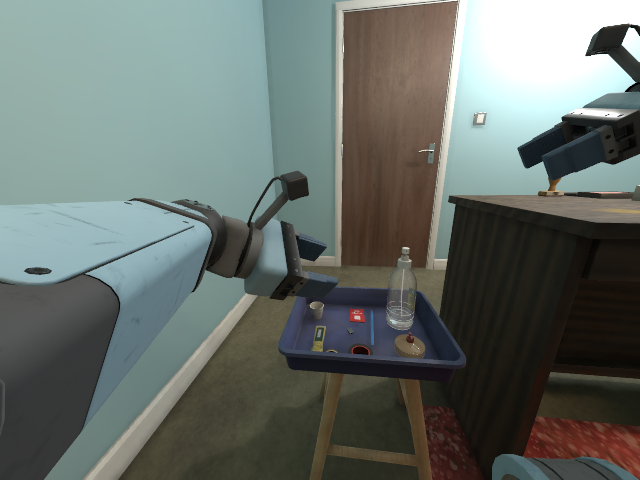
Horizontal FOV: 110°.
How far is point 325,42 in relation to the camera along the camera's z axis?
1.71 metres

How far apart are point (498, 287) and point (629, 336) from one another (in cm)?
82.4

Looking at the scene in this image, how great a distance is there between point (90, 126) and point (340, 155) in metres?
1.58

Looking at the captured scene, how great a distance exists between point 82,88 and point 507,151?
240.0 centimetres

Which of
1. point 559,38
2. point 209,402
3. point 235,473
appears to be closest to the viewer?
point 235,473

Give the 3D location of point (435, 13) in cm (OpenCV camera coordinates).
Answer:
(81.4, -159.7, 158.4)

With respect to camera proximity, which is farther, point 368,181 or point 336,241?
point 336,241

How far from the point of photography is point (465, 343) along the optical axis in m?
0.75

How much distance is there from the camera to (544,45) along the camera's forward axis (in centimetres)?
155.9

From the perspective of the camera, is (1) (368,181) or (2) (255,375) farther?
(1) (368,181)

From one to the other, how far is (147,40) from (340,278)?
1703 millimetres

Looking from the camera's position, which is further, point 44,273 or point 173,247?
point 173,247

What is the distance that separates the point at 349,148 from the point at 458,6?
1.15m

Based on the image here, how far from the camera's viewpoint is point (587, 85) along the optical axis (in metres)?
1.59

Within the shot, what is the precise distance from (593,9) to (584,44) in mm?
193

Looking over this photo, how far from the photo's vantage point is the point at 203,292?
41.26 inches

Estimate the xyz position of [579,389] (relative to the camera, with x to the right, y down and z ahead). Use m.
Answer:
(1.038, 0.598, 0.898)

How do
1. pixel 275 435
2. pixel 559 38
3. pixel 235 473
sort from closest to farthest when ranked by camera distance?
pixel 235 473 < pixel 275 435 < pixel 559 38

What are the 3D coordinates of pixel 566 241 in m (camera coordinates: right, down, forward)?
(0.452, 0.003, 0.412)

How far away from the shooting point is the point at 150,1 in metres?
0.74

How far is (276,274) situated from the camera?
247 mm

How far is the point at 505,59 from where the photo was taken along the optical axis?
1605mm

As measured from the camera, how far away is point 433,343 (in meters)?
0.53
